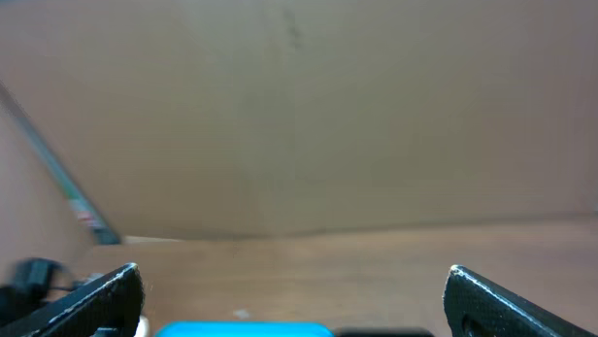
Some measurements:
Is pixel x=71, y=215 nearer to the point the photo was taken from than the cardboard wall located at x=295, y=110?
Nope
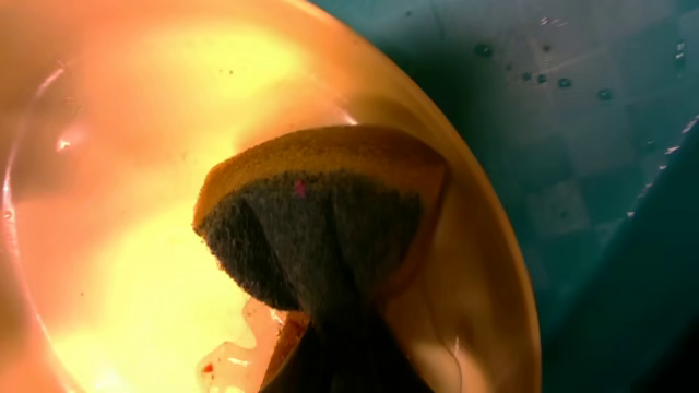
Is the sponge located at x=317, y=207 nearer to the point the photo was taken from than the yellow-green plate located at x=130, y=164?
Yep
